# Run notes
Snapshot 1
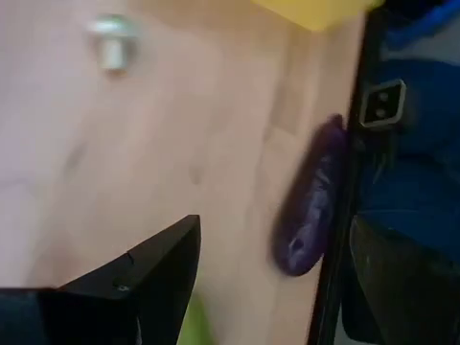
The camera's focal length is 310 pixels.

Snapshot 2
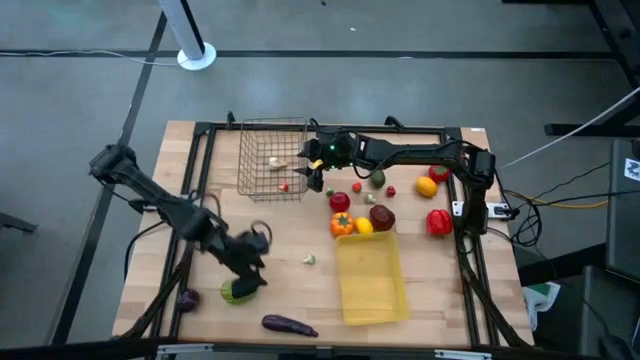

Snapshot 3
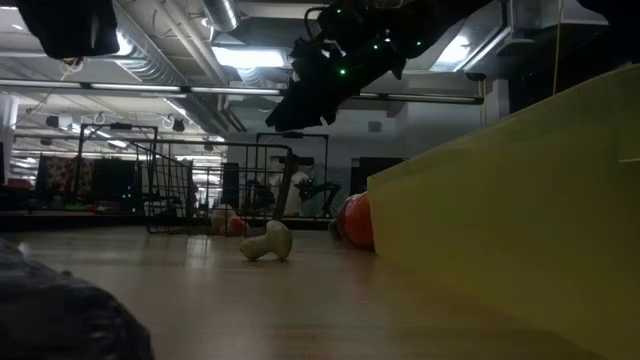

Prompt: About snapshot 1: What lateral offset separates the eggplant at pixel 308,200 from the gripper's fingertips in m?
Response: right: 0.053 m

